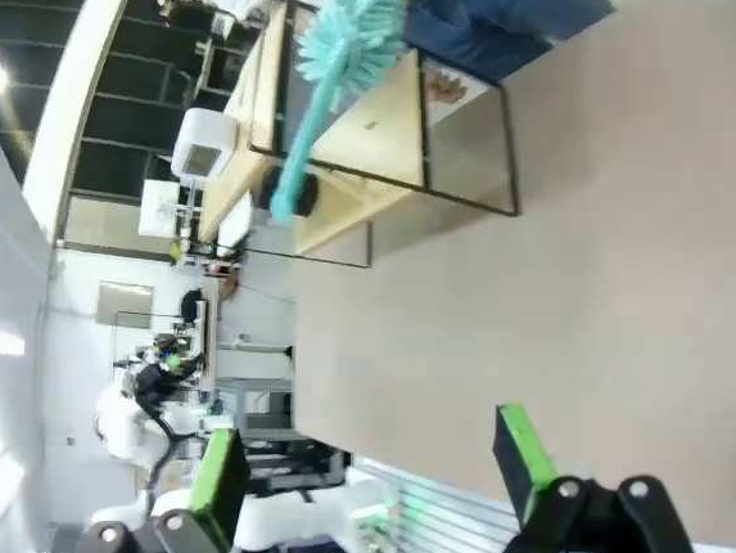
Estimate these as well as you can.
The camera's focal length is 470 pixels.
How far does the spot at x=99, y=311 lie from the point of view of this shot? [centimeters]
The distance from the camera to the spot at x=99, y=311 is 570.1 centimeters.

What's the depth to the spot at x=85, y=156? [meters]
The z-distance from the camera to the spot at x=85, y=156 is 5.615 meters.

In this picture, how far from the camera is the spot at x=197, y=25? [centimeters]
The camera sees the spot at x=197, y=25 at a depth of 440.9 centimeters.

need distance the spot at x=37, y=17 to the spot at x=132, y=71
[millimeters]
The straight-line distance between the spot at x=37, y=17 and the spot at x=132, y=71 is 1879 millimeters.

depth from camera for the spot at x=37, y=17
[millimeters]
From where the picture was taken, the spot at x=37, y=17 is about 4827 millimeters away.

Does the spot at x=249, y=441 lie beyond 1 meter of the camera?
yes

